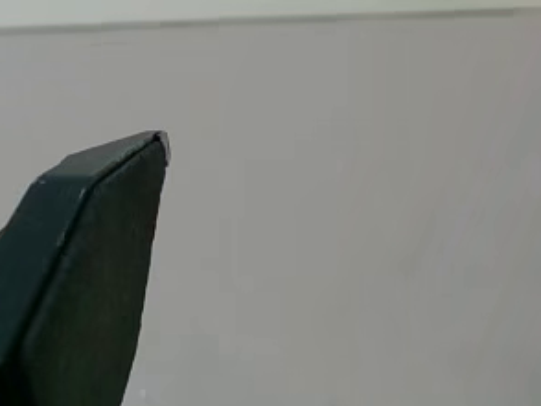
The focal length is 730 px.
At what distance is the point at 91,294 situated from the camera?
0.247 ft

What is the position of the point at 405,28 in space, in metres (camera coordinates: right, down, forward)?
(0.055, -0.071, 0.287)

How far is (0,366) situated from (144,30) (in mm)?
278

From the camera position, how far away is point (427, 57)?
26.9cm

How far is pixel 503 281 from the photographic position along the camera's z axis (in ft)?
0.613

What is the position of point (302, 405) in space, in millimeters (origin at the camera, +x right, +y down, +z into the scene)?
(8, 46, 172)

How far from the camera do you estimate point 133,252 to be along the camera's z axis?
9.1cm

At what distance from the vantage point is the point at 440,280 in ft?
0.628

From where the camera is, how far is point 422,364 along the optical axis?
174mm

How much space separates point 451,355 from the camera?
174 millimetres

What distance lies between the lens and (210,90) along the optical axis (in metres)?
0.279

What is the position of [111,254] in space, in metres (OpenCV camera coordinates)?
(-0.017, 0.005, 0.082)

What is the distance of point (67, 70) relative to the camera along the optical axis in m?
0.309

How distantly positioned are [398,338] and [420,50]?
5.28 inches
